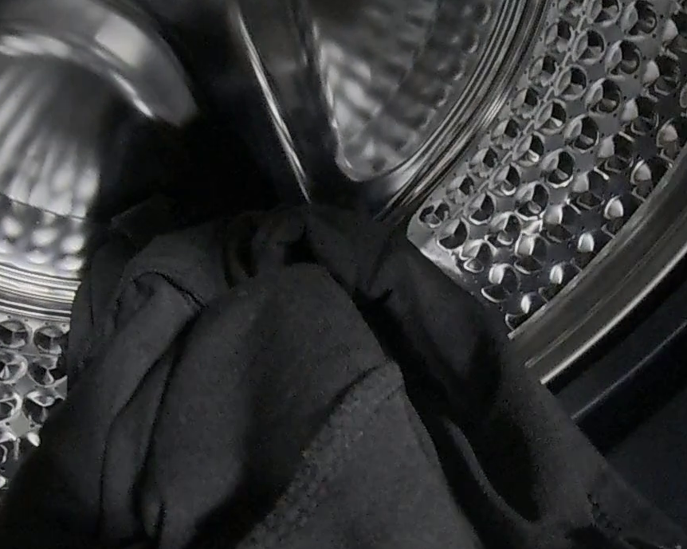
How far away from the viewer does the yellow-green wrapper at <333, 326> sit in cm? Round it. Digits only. no yellow-green wrapper visible
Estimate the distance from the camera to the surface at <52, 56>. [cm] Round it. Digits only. 19
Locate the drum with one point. <613, 37>
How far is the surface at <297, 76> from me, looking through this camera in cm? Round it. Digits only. 24
